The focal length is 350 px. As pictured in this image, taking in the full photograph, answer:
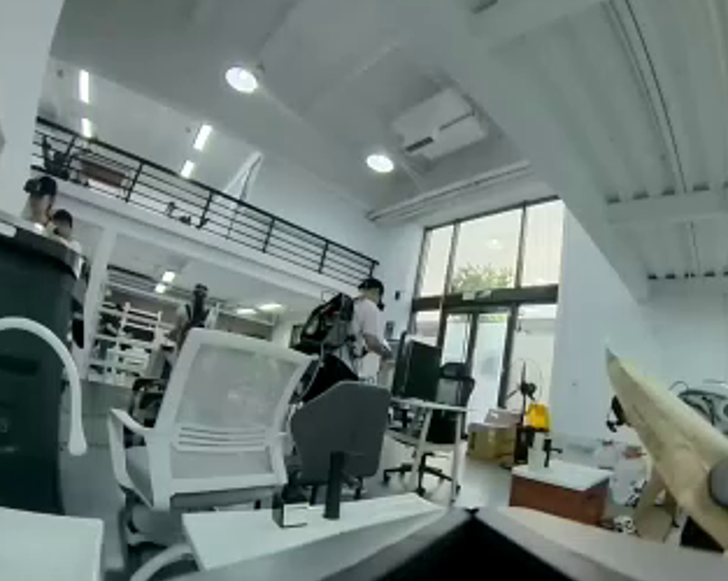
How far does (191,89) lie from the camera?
540.8 cm

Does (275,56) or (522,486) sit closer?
(522,486)

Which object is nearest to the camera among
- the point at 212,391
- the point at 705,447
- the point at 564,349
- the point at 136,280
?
the point at 705,447

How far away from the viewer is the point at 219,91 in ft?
18.340

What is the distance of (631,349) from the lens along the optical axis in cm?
338.5

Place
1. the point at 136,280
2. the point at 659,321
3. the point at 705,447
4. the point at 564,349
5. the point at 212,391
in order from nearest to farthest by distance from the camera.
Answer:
1. the point at 705,447
2. the point at 212,391
3. the point at 659,321
4. the point at 564,349
5. the point at 136,280

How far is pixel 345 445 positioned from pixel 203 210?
5.943 m

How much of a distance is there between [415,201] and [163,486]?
248.34 inches

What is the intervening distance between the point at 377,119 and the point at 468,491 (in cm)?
576.1

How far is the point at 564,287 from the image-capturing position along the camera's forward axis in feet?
14.156

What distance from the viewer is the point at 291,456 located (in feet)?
4.307

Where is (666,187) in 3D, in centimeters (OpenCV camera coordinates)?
(223.6, -87.8, 200.1)

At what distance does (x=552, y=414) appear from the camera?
3873 millimetres

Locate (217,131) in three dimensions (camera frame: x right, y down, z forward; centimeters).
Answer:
(-263.0, -276.5, 602.0)

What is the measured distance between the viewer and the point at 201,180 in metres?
6.317

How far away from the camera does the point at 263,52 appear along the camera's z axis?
507.9cm

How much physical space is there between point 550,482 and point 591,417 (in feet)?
9.333

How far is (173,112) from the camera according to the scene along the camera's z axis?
5607 millimetres

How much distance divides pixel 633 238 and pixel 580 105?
6.047ft

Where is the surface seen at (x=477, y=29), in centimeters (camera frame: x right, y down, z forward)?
(45.5, -123.6, 138.8)

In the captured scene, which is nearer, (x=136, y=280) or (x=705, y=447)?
(x=705, y=447)

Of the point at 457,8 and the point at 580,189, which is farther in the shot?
the point at 580,189

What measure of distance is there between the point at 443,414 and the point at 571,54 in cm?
251.1
